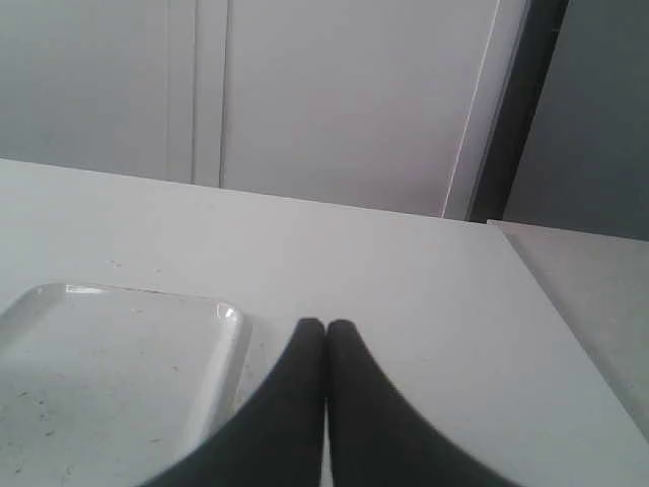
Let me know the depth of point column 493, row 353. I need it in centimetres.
47 centimetres

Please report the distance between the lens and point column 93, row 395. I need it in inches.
15 inches

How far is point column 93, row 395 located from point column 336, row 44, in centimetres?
69 centimetres

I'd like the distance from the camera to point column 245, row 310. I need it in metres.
0.50 metres

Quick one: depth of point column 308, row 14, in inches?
34 inches

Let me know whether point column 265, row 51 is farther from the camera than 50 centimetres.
yes

